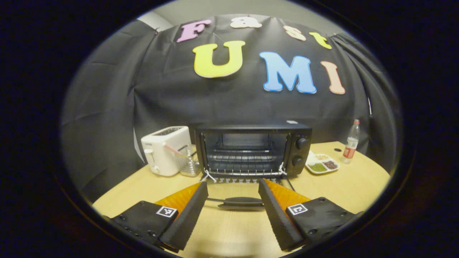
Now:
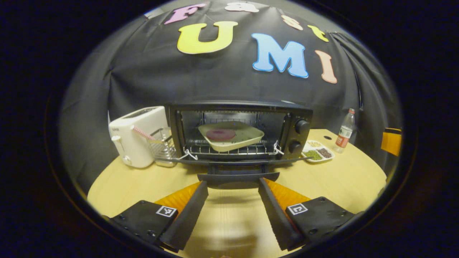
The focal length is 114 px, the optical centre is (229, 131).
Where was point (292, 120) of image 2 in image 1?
[293, 138]
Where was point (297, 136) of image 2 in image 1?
[299, 152]
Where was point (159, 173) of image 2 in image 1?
[182, 181]
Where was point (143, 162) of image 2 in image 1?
[170, 172]
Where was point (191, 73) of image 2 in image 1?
[210, 96]
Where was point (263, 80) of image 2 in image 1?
[274, 100]
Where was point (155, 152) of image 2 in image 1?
[181, 164]
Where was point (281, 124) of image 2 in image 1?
[284, 142]
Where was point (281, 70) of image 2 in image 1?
[290, 88]
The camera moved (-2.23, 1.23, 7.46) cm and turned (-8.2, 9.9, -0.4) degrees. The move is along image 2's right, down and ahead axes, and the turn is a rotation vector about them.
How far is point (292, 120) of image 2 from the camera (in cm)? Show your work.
Match in image 1: (293, 138)
Lens distortion: too large to triangulate
Depth by eye: about 24.7 cm
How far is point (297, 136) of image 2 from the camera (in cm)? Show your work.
Match in image 1: (299, 152)
Lens distortion: too large to triangulate
Depth by eye: about 26.5 cm
